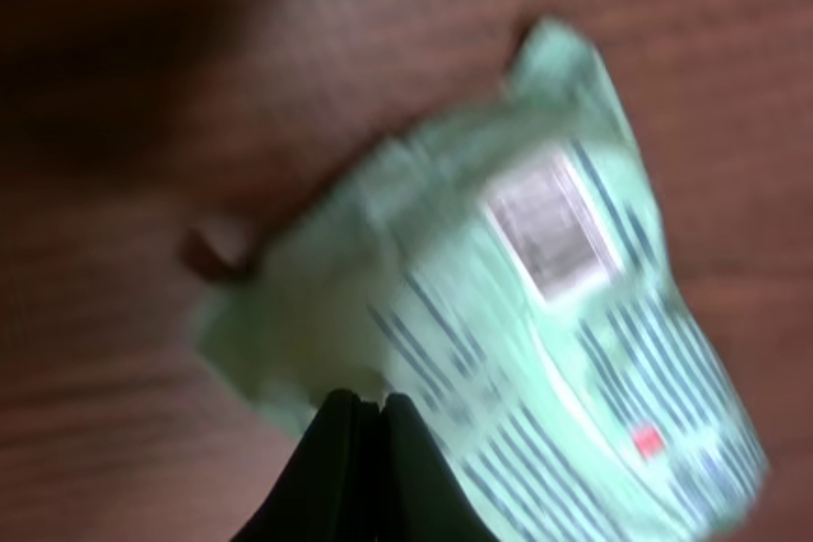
**Question:** remaining gripper advance to the teal packet at (464, 288) (centimetres)? Tell me briefly.
**Answer:** That'd be 1.1 centimeters.

**Question:** The teal packet at (464, 288): left or right of the hand? Tell me briefly.
**Answer:** right

**Question:** From what the wrist cam shows, up or down to be dead-on the teal packet at (464, 288)? Tell me briefly.
**Answer:** In the picture, up.

